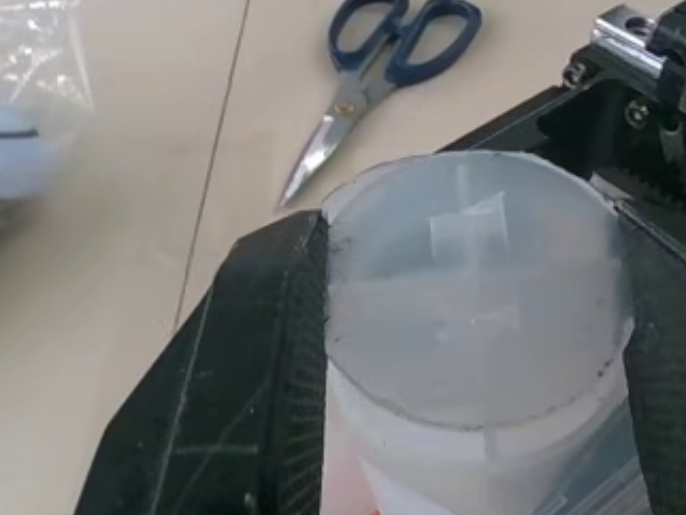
Between the spot at pixel <350, 54> and the spot at pixel <642, 392>, the object deeper in the scene is the spot at pixel <350, 54>.
Along the camera's viewing axis, the spot at pixel <58, 301> is 0.355m out.
From the viewpoint of this photo, the spot at pixel <305, 228> is 0.103m away.
Checking the spot at pixel <450, 190> against the spot at pixel <214, 41>, the one with less depth is the spot at pixel <450, 190>.
distance from the spot at pixel <350, 54> to the spot at pixel <450, 190> is roughly 0.326m
